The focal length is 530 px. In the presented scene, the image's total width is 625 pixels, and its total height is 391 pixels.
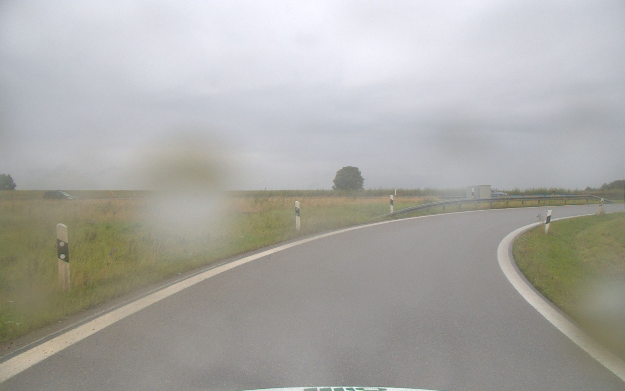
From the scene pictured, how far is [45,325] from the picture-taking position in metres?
5.56

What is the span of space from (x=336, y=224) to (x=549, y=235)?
7.29 meters

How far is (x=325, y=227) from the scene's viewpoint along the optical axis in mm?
18484

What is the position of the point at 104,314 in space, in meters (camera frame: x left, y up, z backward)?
(2.50, -1.37, -6.17)

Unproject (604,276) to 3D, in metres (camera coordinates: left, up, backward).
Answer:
(-5.59, -1.56, -10.21)

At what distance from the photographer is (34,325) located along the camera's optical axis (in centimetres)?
549

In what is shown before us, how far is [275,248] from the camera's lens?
12890mm

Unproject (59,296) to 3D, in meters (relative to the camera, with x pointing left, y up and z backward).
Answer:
(3.31, -1.26, -6.73)

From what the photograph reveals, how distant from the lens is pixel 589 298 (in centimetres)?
790

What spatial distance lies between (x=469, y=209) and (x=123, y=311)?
2701 centimetres

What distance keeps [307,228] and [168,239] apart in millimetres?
4774

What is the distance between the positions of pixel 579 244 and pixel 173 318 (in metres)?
14.4

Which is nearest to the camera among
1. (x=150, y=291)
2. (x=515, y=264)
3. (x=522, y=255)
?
(x=150, y=291)

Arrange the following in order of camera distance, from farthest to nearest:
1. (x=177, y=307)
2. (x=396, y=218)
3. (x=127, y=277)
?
1. (x=396, y=218)
2. (x=127, y=277)
3. (x=177, y=307)

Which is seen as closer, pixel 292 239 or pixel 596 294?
pixel 596 294

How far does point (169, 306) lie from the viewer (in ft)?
21.6

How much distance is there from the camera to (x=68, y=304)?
625 cm

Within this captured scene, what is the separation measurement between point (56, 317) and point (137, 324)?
41.0 inches

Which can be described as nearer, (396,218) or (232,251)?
(232,251)

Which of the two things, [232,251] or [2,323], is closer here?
[2,323]

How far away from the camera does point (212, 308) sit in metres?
6.63

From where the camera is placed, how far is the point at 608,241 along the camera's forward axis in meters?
15.5

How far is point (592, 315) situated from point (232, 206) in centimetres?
2186
